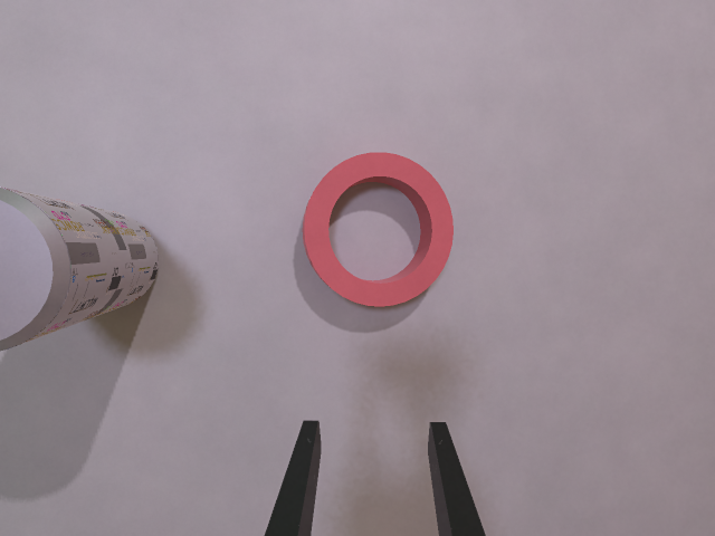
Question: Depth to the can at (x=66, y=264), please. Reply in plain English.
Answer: Approximately 15.3 centimetres.

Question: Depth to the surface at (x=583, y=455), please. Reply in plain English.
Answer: Approximately 34.6 centimetres.

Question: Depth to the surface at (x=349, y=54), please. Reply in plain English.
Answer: Approximately 28.7 centimetres.

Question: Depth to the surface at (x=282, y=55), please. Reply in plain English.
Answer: Approximately 27.8 centimetres.

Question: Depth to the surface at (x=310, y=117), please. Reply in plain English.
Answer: Approximately 28.4 centimetres.

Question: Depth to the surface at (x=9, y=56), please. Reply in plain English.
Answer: Approximately 24.6 centimetres.

